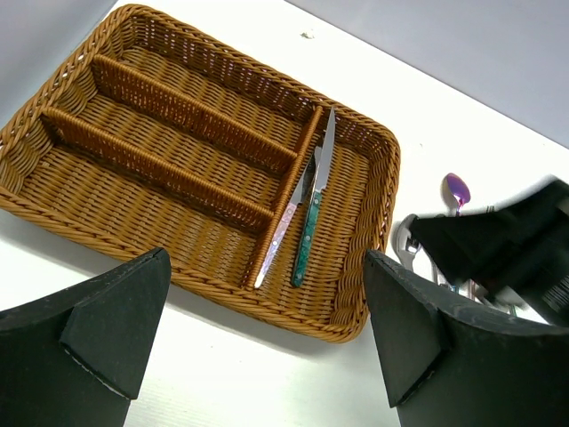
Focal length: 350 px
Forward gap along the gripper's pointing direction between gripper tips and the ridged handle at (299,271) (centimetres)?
12.5 centimetres
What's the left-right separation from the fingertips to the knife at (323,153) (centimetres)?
6.0 centimetres to the right
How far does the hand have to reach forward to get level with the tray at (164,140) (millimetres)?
257 millimetres
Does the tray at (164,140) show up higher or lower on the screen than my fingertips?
higher
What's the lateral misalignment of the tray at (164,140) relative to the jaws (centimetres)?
13.4 centimetres to the left
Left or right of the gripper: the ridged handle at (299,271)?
right
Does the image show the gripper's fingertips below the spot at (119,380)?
no
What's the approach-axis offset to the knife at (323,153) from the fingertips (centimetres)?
25.6 centimetres
